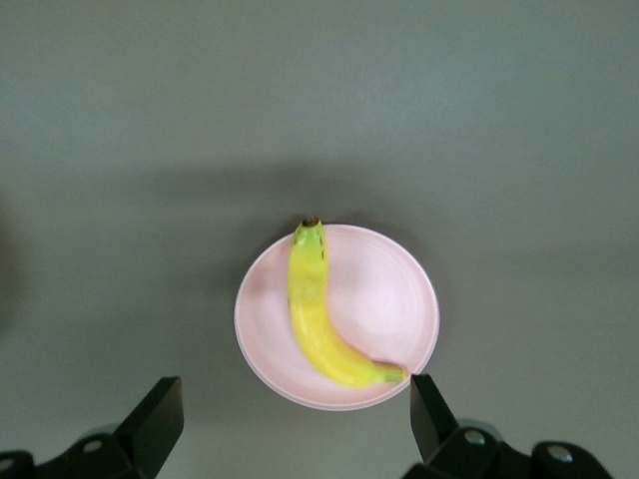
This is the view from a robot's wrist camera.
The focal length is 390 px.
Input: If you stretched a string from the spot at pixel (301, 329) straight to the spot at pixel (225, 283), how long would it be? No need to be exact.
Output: It comes to 4 inches.
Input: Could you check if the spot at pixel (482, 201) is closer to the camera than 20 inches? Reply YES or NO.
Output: YES.
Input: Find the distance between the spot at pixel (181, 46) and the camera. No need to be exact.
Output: 13 inches or so.
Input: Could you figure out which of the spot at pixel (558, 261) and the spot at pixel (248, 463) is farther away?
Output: the spot at pixel (248, 463)
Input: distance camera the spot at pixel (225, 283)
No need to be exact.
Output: 16 inches, roughly.
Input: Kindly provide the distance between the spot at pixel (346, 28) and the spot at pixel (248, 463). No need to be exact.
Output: That's roughly 19 inches.
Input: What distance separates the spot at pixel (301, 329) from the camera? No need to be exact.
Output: Depth: 15 inches.
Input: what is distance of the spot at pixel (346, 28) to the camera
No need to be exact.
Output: That's 13 inches.
